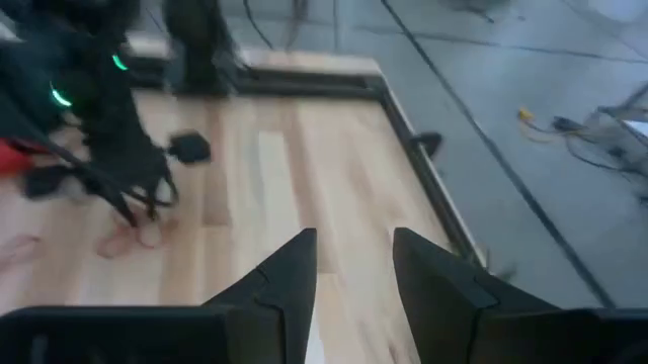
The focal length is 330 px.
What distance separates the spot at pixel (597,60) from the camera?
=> 3.674 meters or so.
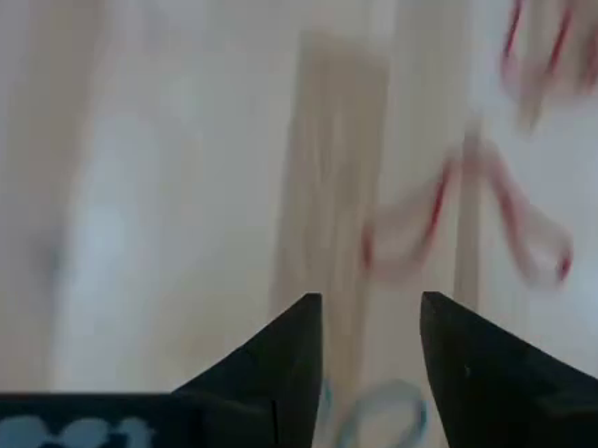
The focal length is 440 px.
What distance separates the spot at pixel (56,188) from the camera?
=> 0.199 meters or so.
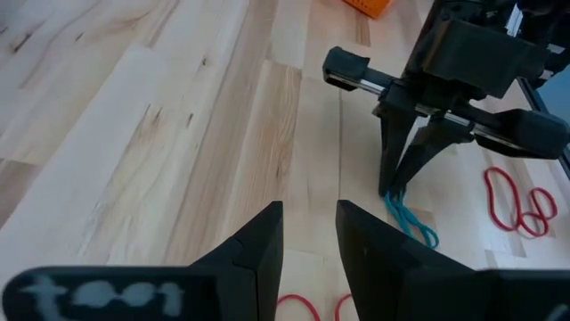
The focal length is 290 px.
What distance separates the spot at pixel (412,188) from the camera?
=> 0.265 meters or so.
